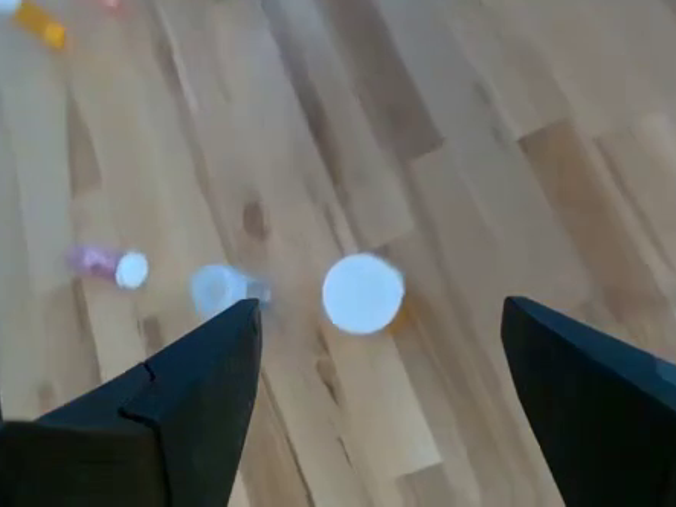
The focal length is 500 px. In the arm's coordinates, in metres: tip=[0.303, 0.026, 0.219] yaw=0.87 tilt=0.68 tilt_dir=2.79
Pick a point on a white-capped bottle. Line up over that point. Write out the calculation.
White-capped bottle: at (363, 292)
Going straight down, the gripper lands at: (452, 351)
Error right in the picture ≈ -0.043 m
Error up in the picture ≈ 0.031 m
Picture right, in the arm's axes = (cos(yaw), sin(yaw)) = (cos(0.87), sin(0.87)) = (0.645, 0.764)
Picture up, in the arm's axes = (-sin(yaw), cos(yaw)) = (-0.764, 0.645)
Move = error right × picture right + error up × picture up = -0.043 × (0.645, 0.764) + 0.031 × (-0.764, 0.645) = (-0.051, -0.013) m
Goal = tip + move = (0.303, 0.026) + (-0.051, -0.013) = (0.252, 0.013) m
Length of the move = √((-0.051)² + (-0.013)²) = 0.053 m
Already lined up (within 0.02 m)? 0.053 ≥ 0.02, so no
